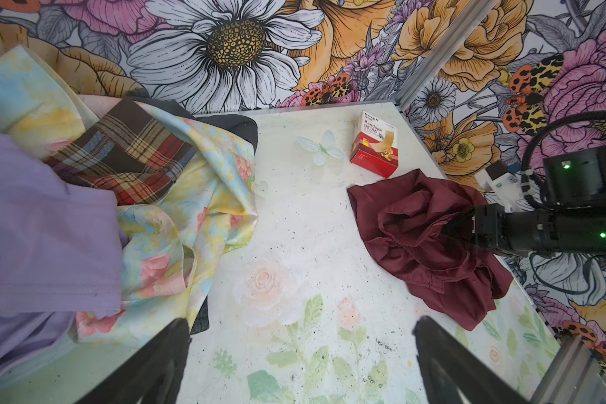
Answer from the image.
What is the lateral distance, with direction, from the gripper tips to the lavender garment seen at [50, 240]? A rough figure will do. Tell me briefly.
8 inches left, more or less.
need to line up on the plaid cloth seen at [126, 157], how much each way
A rough figure will do. Tell me briefly.
9 inches left and 0 inches up, roughly.
How far should I advance the hand so its fingertips are level with the plaid cloth seen at [126, 157]? A rough figure will do. Tell me briefly.
Roughly 9 inches ahead of the tips.
I'd like the distance from the camera to the lavender garment seen at [50, 240]. A rough figure will do. Tell me briefly.
Looks like 8 inches.
